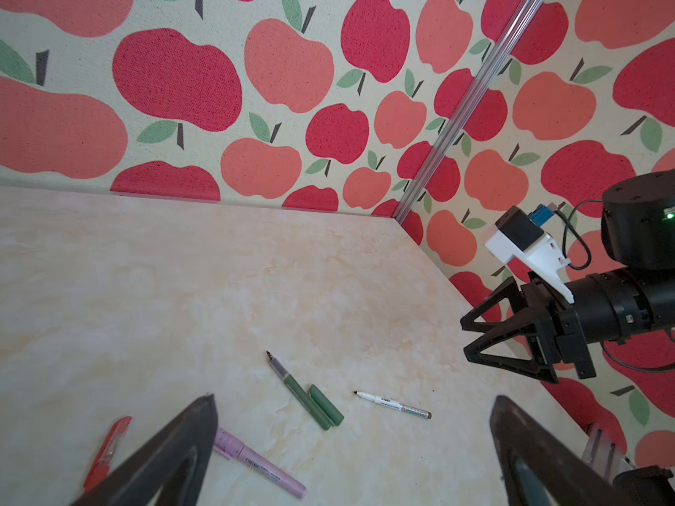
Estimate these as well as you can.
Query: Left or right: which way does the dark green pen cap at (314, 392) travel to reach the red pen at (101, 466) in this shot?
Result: left
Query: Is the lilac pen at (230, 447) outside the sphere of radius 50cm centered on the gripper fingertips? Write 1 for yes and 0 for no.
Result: 0
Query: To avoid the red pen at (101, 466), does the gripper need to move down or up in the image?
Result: up
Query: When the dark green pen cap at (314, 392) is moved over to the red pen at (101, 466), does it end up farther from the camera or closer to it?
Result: closer
